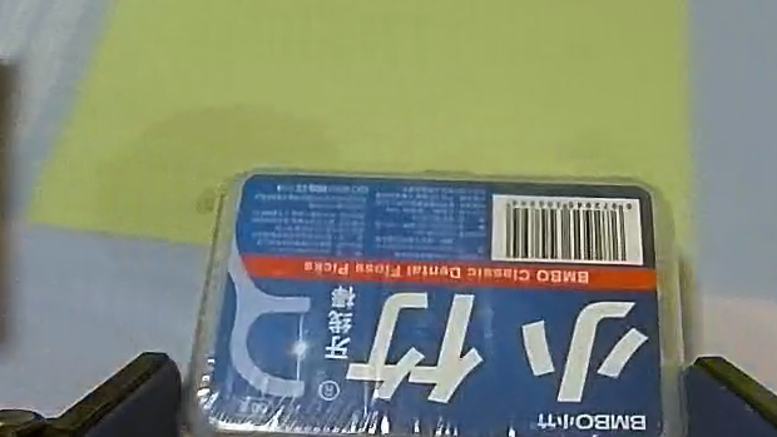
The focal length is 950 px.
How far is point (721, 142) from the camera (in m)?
0.208
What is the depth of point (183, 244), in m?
0.197
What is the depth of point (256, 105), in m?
0.215
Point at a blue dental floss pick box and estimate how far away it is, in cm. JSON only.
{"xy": [410, 333], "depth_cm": 13.4}
